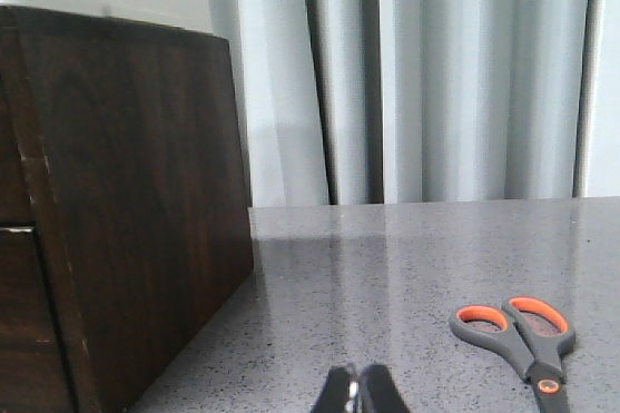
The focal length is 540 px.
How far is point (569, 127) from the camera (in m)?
0.710
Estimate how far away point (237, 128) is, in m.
0.469
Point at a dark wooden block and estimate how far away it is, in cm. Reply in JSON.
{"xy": [119, 116], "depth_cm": 29.4}
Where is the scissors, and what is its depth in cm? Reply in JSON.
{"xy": [503, 331], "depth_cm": 35.7}
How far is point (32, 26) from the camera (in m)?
0.231
